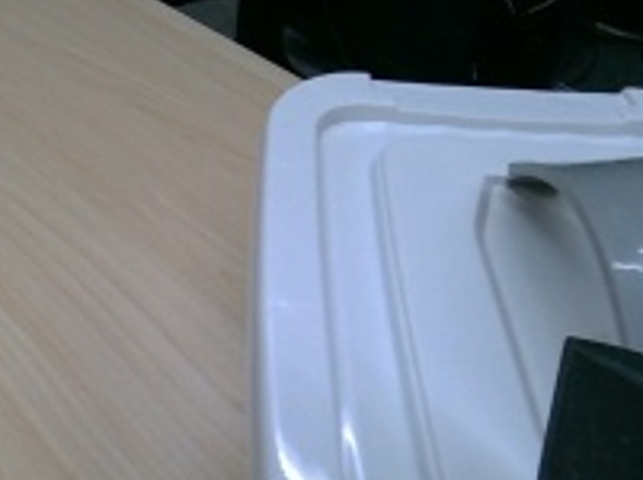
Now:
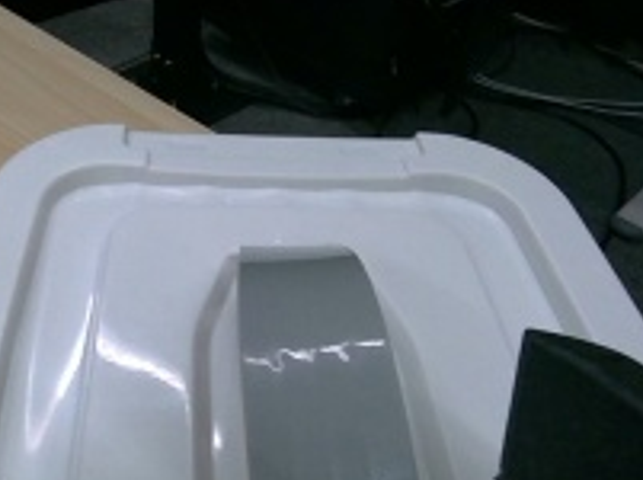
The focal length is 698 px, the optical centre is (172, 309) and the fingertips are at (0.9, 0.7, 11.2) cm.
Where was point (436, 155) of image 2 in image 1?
out of view
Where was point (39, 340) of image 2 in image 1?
[341, 244]
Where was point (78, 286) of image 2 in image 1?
[358, 203]
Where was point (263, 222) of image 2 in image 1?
[506, 154]
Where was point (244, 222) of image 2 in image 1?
[489, 153]
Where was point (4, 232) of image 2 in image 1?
[293, 149]
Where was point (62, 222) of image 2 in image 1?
[331, 150]
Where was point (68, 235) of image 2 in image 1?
[339, 160]
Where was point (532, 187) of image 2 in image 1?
out of view
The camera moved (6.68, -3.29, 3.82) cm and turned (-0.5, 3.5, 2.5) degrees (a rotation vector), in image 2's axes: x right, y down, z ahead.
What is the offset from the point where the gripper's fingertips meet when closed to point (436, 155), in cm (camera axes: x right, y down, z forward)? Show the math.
In image 1: out of view, so can't triangulate
Depth: about 21.0 cm
Right of the camera = (x - centre x) * depth / focal length = (436 - 172) * 21.0 / 698 = 7.9 cm
Down from the camera = (y - centre y) * depth / focal length = (155 - 309) * 21.0 / 698 = -4.6 cm
From the fingertips = (right, down, depth) - fingertips = (7.9, -4.6, 21.0) - (0.9, 0.7, 11.2) = (7.0, -5.3, 9.8) cm
Between the fingers? no
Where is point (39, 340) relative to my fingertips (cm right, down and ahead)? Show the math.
In image 1: (341, 244)
Lens distortion: small
Corrected for the turn = (341, 244) rotated by (0.5, -3.5, -2.5) degrees = (294, 232)
Parallax in x = 294 - 39 = 255 px
Pixels from centre = 294 - 172 = 122 px
Depth = (focal length * move right - pixels from centre * move ahead) / parallax = (698 * 6.68 - 122 * 3.82) / 255 = (4662.64 - 466.04) / 255 = 4196.6 / 255 = 16.5 cm
Right of the camera = (x - centre x) * depth / focal length = (39 - 172) * 16.5 / 698 = -3.1 cm
Down from the camera = (y - centre y) * depth / focal length = (340 - 309) * 16.5 / 698 = 0.7 cm
From the fingertips = (right, down, depth) - fingertips = (-3.1, 0.7, 16.5) - (0.9, 0.7, 11.2) = (-4.0, 0.0, 5.3) cm
Between the fingers? no
